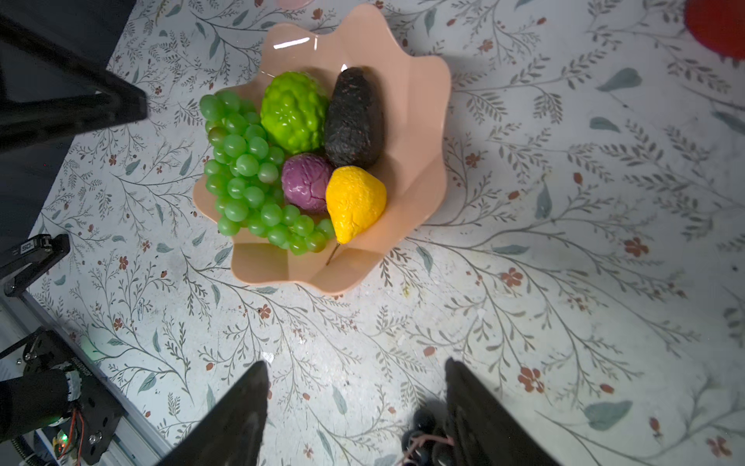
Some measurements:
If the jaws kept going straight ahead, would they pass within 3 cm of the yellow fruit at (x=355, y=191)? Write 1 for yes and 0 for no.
1

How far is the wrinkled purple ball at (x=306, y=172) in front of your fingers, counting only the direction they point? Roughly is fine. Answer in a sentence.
Ignoring sideways offset, the wrinkled purple ball at (x=306, y=172) is ahead of the fingertips along the gripper's pointing direction by 17 cm.

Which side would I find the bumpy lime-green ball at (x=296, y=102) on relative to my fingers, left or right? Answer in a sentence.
In the photo, the bumpy lime-green ball at (x=296, y=102) is found to the left of the gripper.

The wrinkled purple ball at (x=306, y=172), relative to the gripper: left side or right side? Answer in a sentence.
The lateral correction needed for the wrinkled purple ball at (x=306, y=172) is to the left.

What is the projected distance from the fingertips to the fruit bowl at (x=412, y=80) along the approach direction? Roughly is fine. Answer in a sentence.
Looking down the gripper's axis, the fingertips are behind the fruit bowl at (x=412, y=80) by 20 cm.

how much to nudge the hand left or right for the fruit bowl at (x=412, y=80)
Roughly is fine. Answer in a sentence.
The left/right displacement of the fruit bowl at (x=412, y=80) relative to the tool tip is 5 cm to the right.

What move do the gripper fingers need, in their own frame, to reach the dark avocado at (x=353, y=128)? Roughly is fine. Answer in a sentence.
Getting the fingertips onto the dark avocado at (x=353, y=128) requires moving 0 cm to the left, 6 cm up and 18 cm forward.

